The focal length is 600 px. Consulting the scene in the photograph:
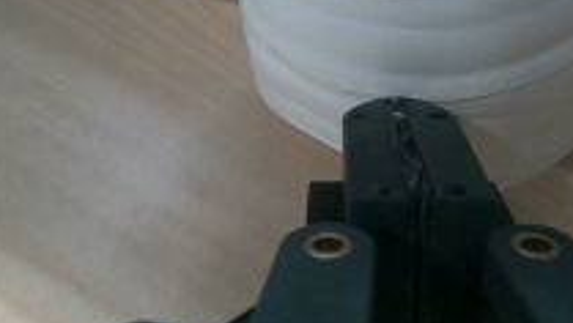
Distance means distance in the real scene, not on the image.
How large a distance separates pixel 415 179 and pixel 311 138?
7.9cm

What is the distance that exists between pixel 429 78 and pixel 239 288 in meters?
0.069

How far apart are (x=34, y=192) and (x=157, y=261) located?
0.144ft

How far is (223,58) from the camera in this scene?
0.182m

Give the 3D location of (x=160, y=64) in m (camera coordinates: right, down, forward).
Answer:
(-0.038, -0.030, 0.185)

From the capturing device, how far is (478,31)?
9.7 cm

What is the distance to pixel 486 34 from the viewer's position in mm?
97

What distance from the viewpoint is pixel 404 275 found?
80mm

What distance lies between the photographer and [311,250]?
7.3 centimetres

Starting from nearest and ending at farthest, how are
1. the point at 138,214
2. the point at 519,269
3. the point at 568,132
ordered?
the point at 519,269 < the point at 568,132 < the point at 138,214

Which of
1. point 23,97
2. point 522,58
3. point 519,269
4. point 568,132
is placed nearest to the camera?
point 519,269

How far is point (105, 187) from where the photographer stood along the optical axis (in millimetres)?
165

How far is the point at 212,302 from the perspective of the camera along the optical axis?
5.61 inches

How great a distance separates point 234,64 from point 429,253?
0.378 feet

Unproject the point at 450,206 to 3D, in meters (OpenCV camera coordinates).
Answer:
(0.021, 0.006, 0.076)

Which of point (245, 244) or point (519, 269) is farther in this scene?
point (245, 244)

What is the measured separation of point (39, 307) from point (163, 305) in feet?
0.100

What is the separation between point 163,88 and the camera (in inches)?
7.10

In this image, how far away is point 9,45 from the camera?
0.203m

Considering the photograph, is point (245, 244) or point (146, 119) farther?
point (146, 119)

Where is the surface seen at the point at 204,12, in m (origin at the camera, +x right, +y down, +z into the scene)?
(-0.026, -0.049, 0.194)
